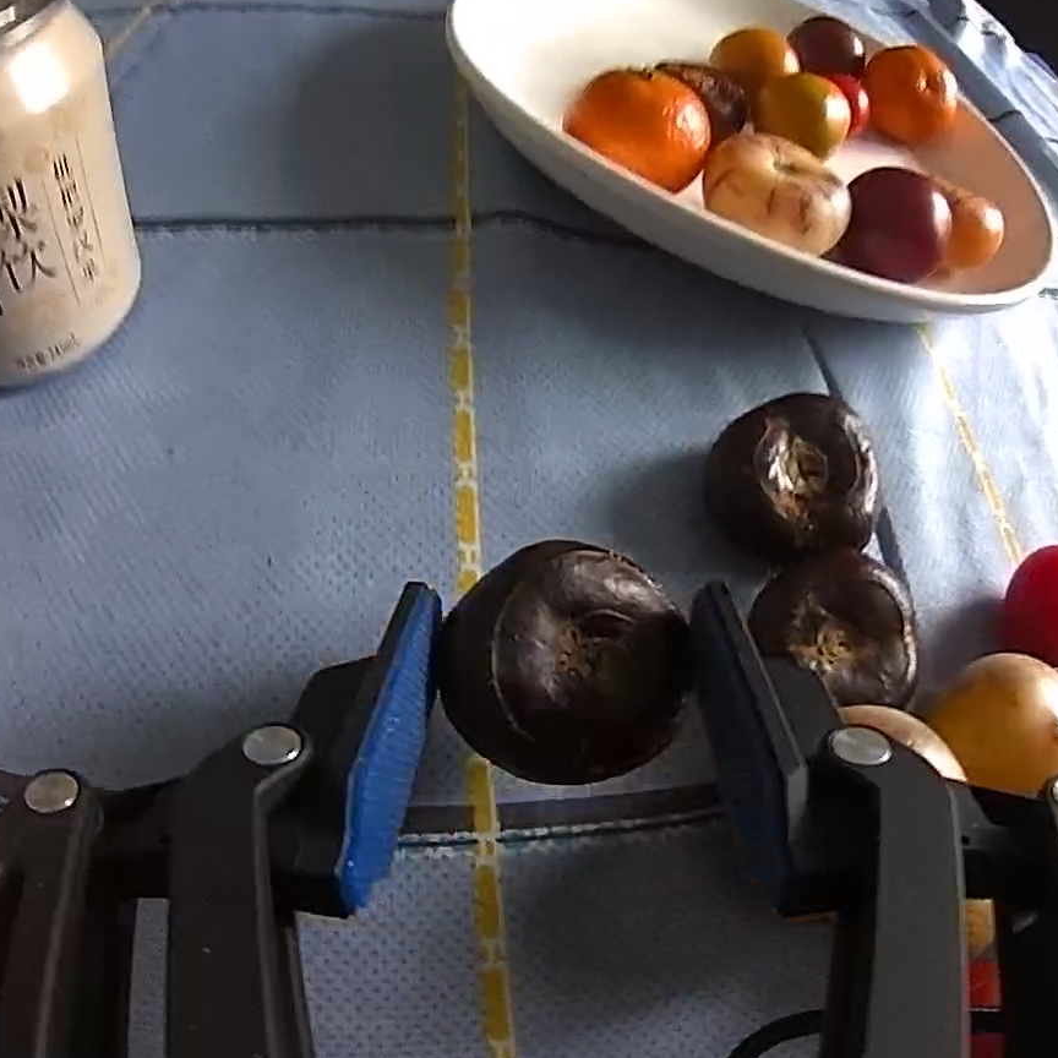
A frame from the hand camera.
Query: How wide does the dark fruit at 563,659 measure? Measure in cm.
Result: Close to 3.9 cm.
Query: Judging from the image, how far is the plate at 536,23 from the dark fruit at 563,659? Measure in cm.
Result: Looks like 27.0 cm.
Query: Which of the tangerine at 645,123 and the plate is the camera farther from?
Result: The plate is the farther one.
